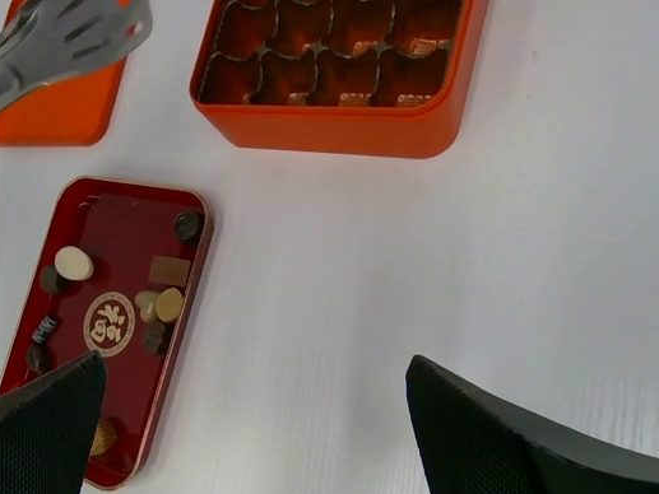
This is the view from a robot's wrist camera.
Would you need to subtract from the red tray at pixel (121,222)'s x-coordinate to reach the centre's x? no
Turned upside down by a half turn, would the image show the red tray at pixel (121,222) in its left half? no
